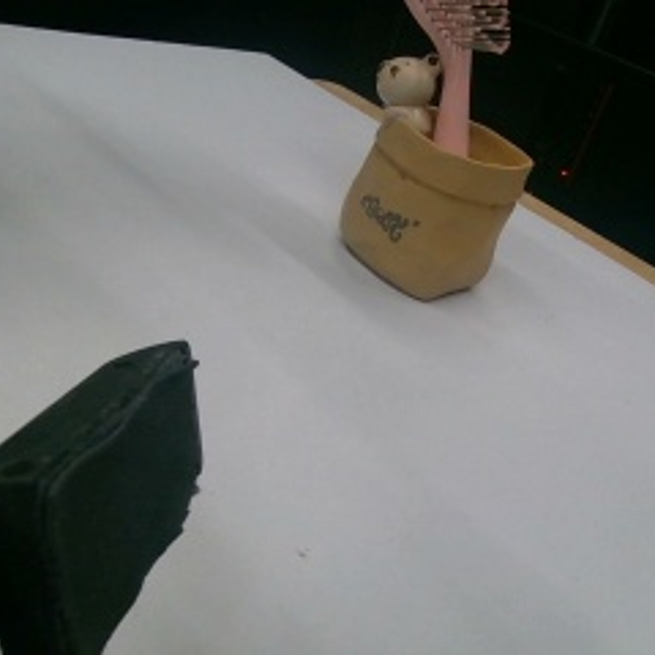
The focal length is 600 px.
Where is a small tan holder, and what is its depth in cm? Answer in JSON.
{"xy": [429, 200], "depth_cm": 27.6}
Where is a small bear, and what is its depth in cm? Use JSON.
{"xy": [405, 75], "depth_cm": 27.1}
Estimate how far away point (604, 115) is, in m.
1.794
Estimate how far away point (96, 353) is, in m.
0.207
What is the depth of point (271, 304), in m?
0.262
